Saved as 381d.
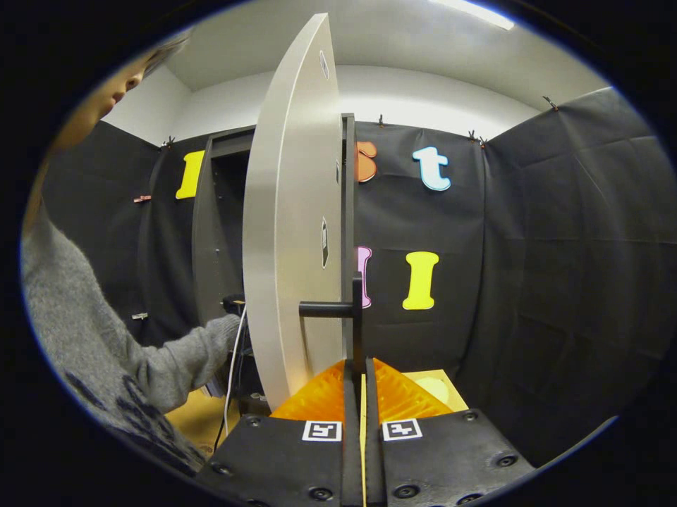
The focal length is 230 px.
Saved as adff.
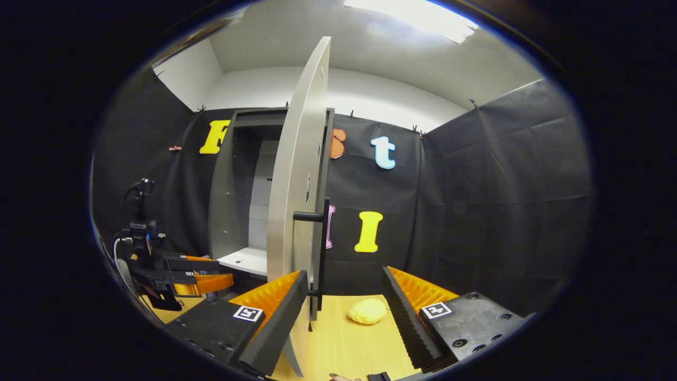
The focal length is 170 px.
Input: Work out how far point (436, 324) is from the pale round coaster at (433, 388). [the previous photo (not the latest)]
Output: approx 443 mm
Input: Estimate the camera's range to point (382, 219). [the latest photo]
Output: Roughly 1184 mm.
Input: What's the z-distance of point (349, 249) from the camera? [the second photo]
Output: It's 1121 mm away.
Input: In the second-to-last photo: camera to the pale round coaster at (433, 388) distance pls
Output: Somewhere near 561 mm.
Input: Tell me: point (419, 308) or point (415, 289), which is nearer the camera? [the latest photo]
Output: Point (419, 308), I think.
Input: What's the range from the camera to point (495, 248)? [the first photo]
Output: 886 mm.
